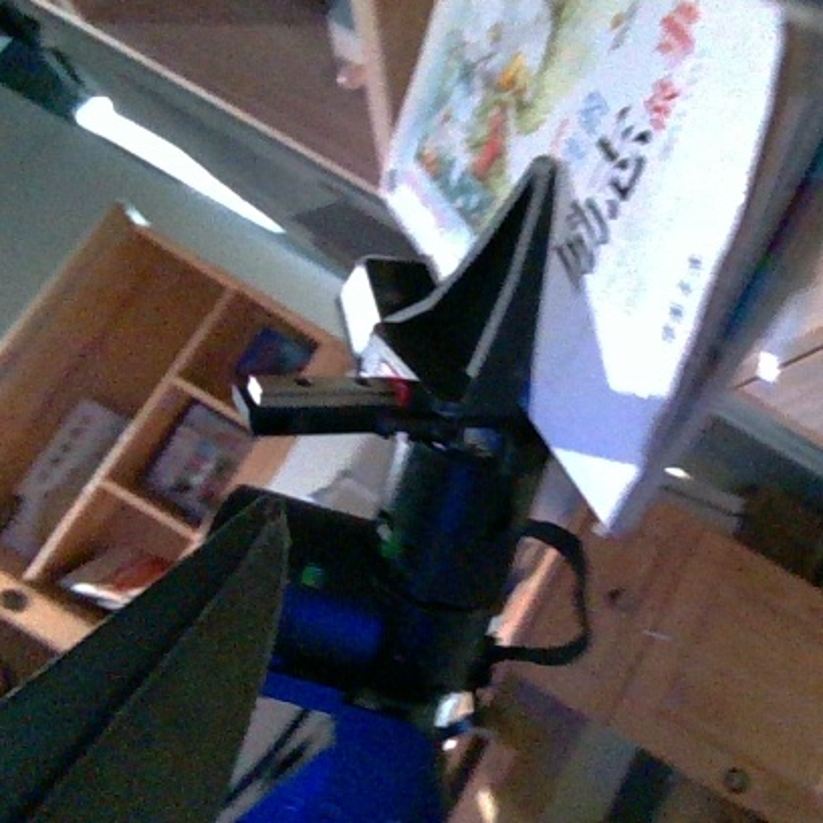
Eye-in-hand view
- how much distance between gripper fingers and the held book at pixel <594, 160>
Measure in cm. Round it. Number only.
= 18
